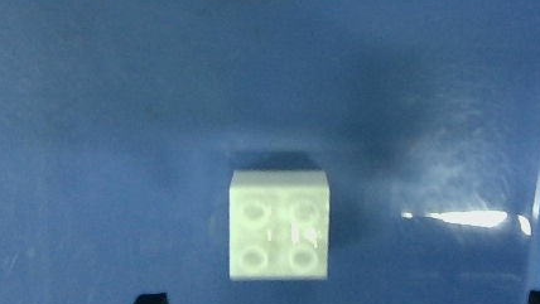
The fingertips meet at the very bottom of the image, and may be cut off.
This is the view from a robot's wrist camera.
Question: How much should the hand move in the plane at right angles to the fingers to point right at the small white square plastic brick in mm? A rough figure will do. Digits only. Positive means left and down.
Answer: (21, -15)

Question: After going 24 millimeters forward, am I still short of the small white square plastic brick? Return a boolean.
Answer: True

